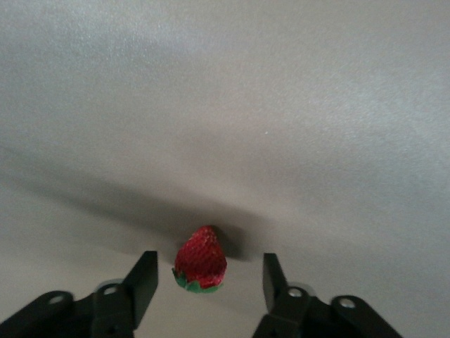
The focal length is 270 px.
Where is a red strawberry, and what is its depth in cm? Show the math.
Pixel: (200, 262)
Edges: (188, 240), (210, 291)
Size in pixels = √((210 − 188)² + (291 − 240)²) = 56 px
Actual size ≈ 3.2 cm
Distance from the camera = focal length × actual size ÷ size in pixels = 270 × 3.2 ÷ 56 = 15.4 cm
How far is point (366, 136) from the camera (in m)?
0.151
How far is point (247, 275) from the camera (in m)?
0.177
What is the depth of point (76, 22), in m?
0.141
